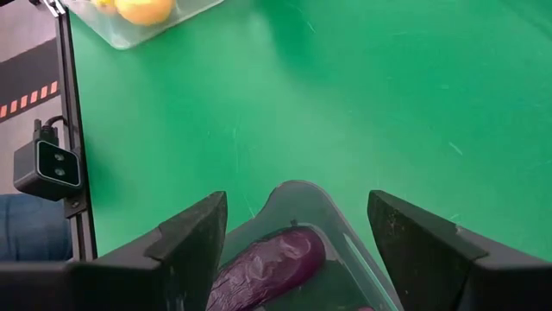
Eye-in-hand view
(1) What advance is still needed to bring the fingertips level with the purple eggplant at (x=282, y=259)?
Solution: Estimated 7.4cm.
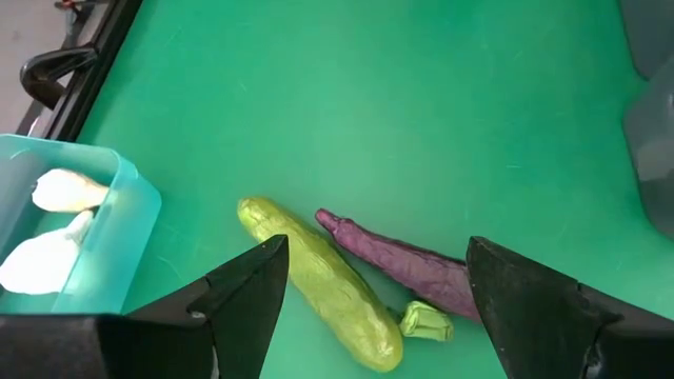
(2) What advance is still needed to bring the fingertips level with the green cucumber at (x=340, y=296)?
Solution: Estimated 9.2cm.
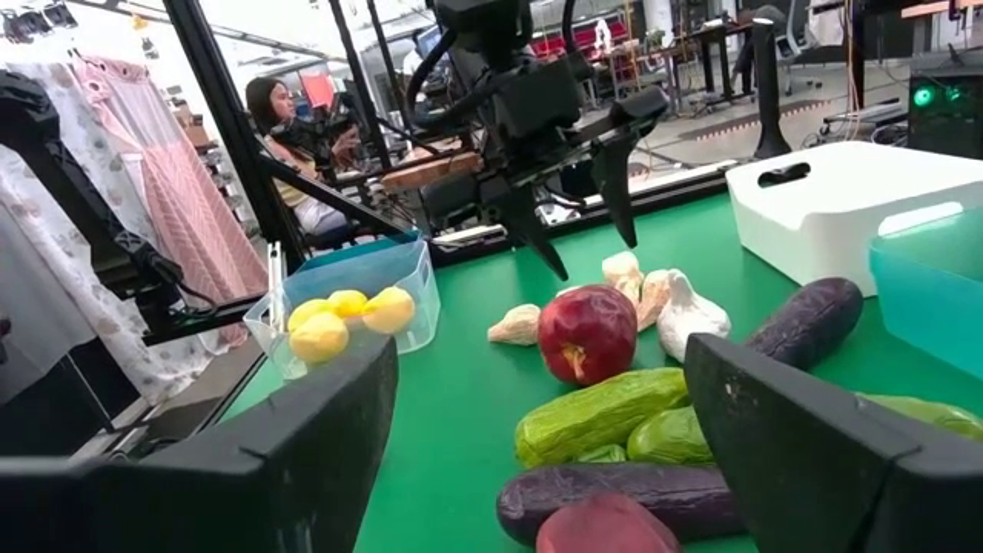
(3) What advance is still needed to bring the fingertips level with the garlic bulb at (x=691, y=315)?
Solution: Estimated 26.2cm.
